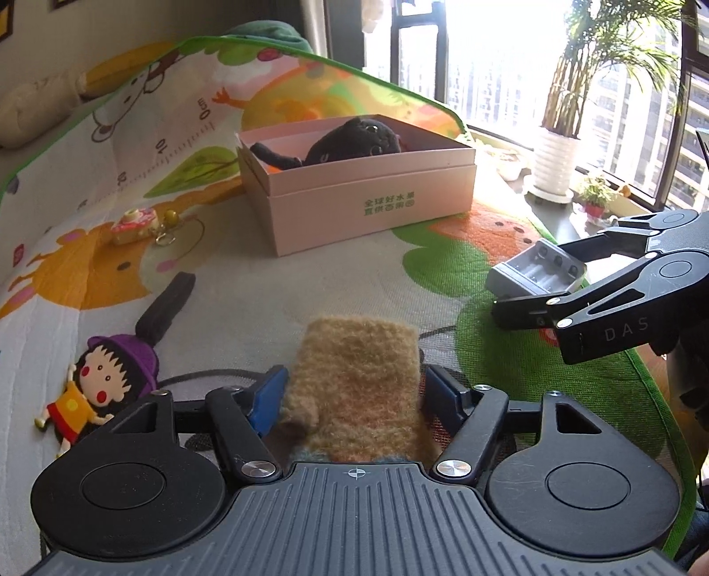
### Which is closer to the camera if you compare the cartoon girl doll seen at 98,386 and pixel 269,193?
The cartoon girl doll seen at 98,386.

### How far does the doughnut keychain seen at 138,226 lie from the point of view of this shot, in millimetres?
Approximately 284mm.

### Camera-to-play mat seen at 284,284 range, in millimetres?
Approximately 232mm.

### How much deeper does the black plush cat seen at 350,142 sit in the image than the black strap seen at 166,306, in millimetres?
Approximately 57mm.

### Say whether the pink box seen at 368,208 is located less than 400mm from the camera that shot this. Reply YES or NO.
YES.

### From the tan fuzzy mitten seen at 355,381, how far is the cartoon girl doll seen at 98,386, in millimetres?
Approximately 154mm.

